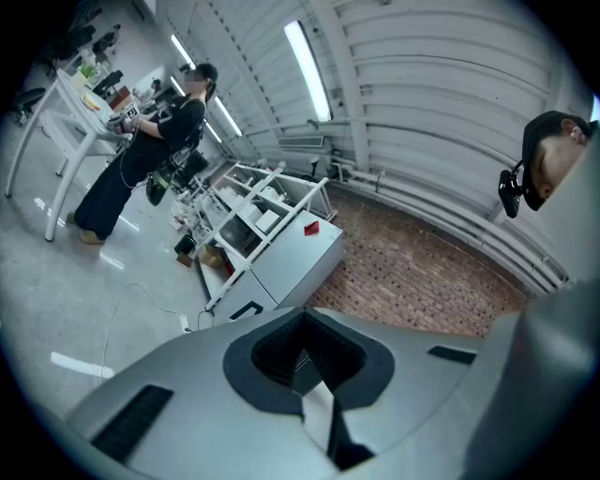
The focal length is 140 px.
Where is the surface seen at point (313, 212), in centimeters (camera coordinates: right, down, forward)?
(17.6, -43.2, 228.0)

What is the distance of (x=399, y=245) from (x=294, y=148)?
99.60 inches

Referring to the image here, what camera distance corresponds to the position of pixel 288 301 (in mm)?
1202

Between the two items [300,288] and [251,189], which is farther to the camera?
[251,189]

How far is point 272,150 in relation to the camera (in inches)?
141.21

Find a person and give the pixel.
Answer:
(149, 140)

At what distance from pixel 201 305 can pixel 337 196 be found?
98.38 inches

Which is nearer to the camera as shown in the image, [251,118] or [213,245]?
[213,245]

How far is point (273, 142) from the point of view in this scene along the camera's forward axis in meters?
3.261

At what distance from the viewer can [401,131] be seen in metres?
1.261

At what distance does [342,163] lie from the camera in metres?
2.085

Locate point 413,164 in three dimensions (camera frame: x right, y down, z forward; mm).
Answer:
(1471, -987, 1473)

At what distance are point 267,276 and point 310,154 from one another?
2.218 meters

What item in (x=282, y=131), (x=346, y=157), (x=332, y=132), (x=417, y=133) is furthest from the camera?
(x=282, y=131)

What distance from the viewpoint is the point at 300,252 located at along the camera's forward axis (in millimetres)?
1278

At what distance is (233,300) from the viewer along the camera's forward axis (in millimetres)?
1258

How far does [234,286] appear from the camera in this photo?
1.338 meters

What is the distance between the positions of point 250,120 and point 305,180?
9.571 feet
